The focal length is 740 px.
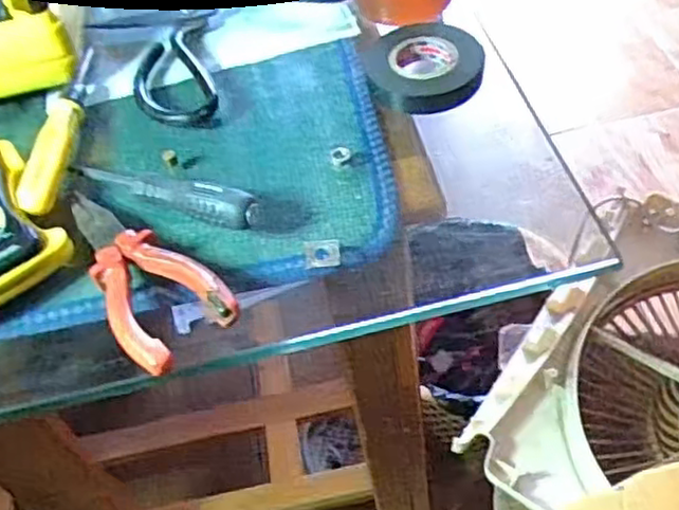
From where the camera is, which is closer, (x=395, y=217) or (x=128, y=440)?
(x=395, y=217)

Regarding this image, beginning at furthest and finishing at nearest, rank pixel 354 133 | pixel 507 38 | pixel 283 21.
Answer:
pixel 507 38 > pixel 283 21 > pixel 354 133

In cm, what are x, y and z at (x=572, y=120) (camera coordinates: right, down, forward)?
(44.7, -25.8, 140.7)

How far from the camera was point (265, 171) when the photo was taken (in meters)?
0.427

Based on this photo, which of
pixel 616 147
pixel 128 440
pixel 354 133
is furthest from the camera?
pixel 616 147

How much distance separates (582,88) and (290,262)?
4.121 feet

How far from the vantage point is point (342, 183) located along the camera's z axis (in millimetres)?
413

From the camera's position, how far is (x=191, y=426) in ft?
2.614

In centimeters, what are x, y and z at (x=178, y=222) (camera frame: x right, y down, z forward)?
(-8.8, -1.8, 40.1)

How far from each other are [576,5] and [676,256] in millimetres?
1220

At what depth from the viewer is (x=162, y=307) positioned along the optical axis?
1.259 ft

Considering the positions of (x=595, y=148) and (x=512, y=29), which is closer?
(x=595, y=148)

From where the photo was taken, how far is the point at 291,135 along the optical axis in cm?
44.4

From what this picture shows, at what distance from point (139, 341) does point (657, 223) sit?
0.504 metres

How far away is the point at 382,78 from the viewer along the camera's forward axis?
1.443ft

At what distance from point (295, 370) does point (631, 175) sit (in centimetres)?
74.9

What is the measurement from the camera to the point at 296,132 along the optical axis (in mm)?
445

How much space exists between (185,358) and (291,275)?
7.0 centimetres

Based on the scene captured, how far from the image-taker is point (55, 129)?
0.428m

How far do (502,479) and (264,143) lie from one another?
0.980 feet

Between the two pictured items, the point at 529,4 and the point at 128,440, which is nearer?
the point at 128,440

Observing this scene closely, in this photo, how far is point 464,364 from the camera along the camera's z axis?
3.237 feet

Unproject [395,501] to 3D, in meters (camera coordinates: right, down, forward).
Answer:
(0.059, 0.263, 0.786)
